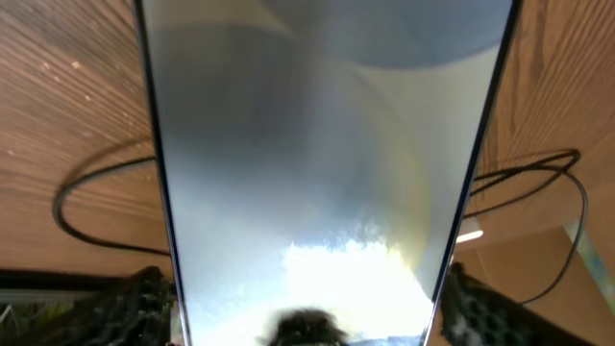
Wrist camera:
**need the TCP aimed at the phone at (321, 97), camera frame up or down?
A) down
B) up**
B

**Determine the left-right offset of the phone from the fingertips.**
Right 0.4 cm.

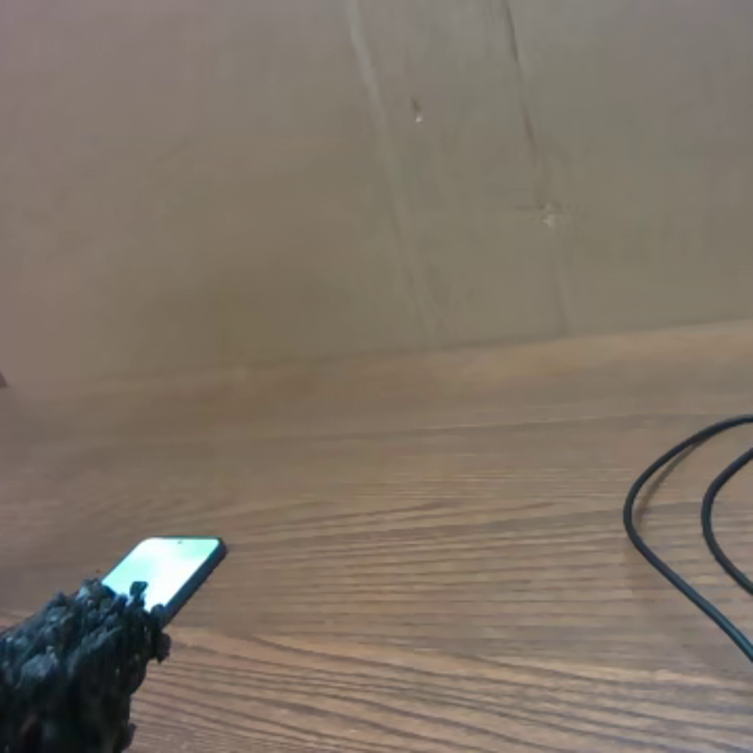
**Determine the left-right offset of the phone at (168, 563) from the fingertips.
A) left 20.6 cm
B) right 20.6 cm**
A

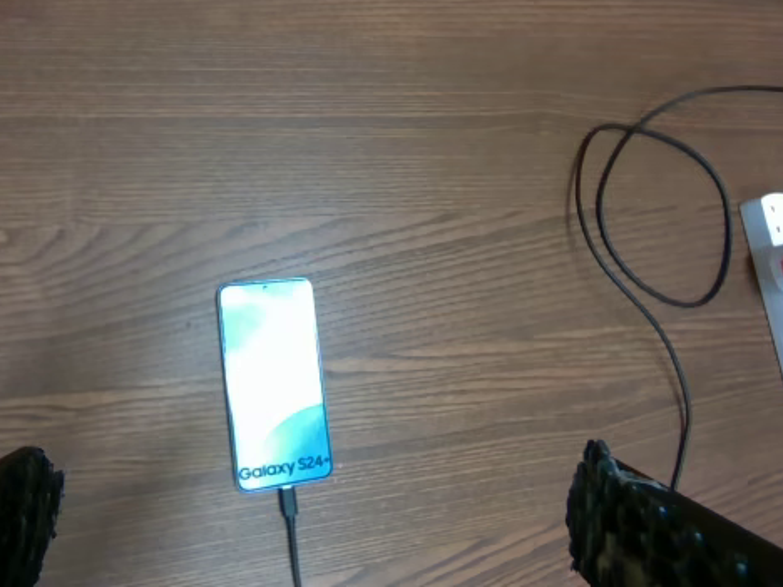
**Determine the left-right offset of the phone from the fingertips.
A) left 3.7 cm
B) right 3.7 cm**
A

